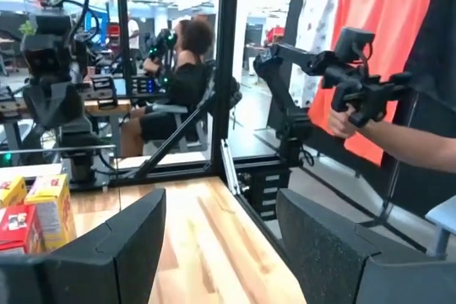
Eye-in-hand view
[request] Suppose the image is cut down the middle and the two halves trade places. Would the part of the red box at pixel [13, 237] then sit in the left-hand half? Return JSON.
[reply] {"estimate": "no"}
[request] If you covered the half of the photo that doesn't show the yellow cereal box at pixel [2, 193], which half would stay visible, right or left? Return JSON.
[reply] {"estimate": "left"}
